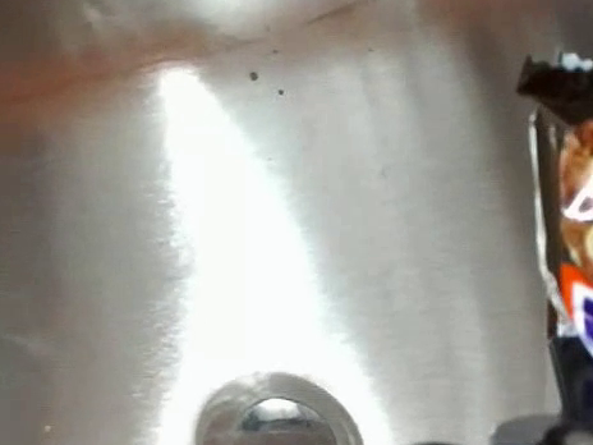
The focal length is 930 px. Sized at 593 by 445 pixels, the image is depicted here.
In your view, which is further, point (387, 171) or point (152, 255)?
point (152, 255)

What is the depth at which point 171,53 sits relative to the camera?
1.099 feet

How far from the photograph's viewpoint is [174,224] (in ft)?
1.149

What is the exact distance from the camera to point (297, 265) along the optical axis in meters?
0.339

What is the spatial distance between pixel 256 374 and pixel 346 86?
4.44 inches

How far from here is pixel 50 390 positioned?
383mm

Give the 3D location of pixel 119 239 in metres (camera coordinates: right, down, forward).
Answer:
(-0.063, 0.007, 0.358)

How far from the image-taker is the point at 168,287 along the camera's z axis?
35.7cm

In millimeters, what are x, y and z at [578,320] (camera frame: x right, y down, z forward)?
(46, 16, 147)

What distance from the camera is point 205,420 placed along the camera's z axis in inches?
14.38

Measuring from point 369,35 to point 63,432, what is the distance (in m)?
0.200

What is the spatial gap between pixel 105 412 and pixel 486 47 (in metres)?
0.203

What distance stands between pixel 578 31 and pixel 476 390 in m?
0.129

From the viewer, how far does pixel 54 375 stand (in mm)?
381

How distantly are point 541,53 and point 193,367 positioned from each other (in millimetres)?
173

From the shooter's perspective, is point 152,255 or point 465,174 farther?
point 152,255

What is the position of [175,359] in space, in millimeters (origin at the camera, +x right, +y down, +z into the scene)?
(-45, 52, 363)

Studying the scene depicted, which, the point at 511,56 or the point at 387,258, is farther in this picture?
the point at 387,258

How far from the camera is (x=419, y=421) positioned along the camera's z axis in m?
0.336

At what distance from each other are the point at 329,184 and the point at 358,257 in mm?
27

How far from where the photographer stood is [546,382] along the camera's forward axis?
12.43 inches
